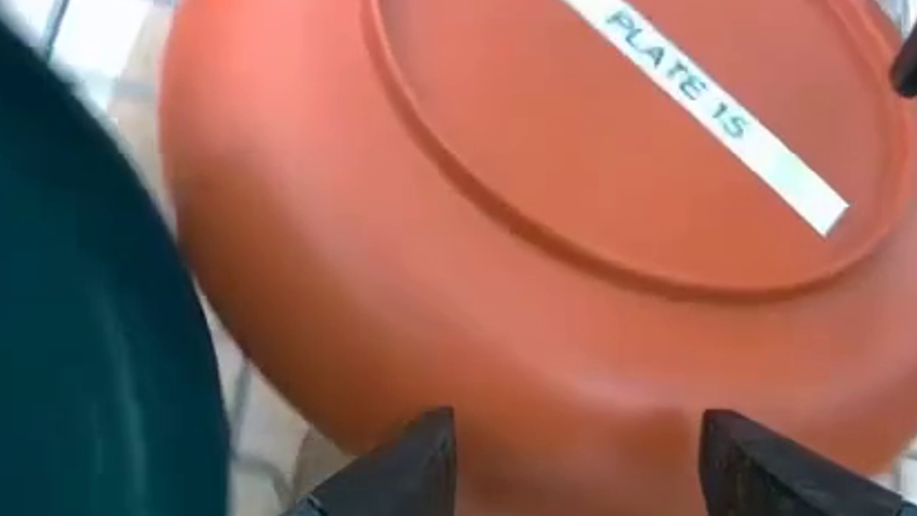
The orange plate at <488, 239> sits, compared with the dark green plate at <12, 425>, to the right in the photo.
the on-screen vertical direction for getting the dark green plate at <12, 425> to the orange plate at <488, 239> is up
